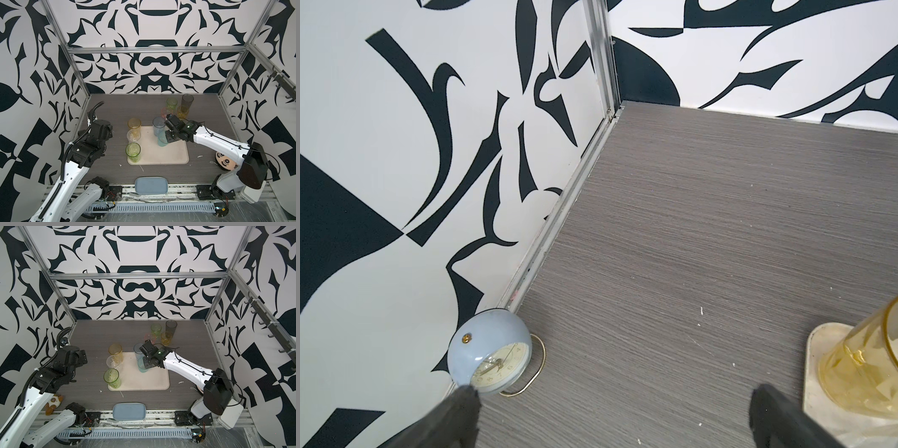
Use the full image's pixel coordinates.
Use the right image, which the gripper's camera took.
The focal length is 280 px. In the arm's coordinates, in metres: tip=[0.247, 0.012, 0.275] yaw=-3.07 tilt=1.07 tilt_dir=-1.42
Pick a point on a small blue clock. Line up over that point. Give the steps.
Small blue clock: pixel (489, 356)
Going straight down, the gripper lands at: (640, 435)
Offset right in the picture ≈ -0.148 m
Offset up in the picture ≈ 0.063 m
Picture right, in the arm's axes = (cos(yaw), sin(yaw)) = (cos(-3.07), sin(-3.07)) = (-0.997, -0.072)
Picture up, in the arm's axes = (-sin(yaw), cos(yaw)) = (0.072, -0.997)
Move = offset right × picture right + offset up × picture up = -0.148 × (-0.997, -0.072) + 0.063 × (0.072, -0.997) = (0.152, -0.052) m
New position = tip + move = (0.247, 0.012) + (0.152, -0.052) = (0.399, -0.040) m
Distance to move = √(0.152² + (-0.052)²) = 0.161 m
Lined up before moving (within 0.02 m)? 0.161 ≥ 0.02, so no
